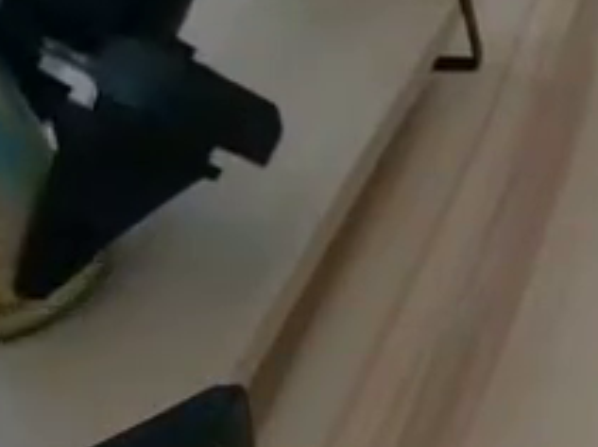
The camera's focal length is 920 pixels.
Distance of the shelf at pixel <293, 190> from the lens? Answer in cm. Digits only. 38.6
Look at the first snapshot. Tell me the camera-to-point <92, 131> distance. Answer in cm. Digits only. 31.5
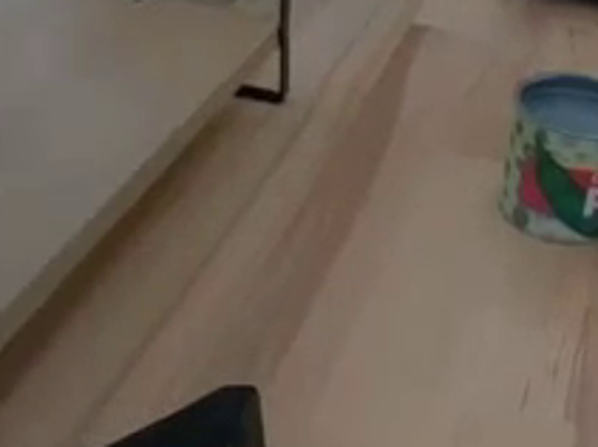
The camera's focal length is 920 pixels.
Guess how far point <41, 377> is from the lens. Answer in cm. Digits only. 34.9
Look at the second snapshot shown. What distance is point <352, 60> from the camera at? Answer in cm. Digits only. 56.8
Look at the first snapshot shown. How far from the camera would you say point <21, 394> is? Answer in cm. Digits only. 34.1
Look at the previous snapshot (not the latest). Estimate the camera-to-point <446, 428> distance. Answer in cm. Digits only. 32.6
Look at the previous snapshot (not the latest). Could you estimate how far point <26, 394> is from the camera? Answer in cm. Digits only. 34.0
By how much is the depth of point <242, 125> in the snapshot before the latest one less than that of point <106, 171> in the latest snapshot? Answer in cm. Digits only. 7.1
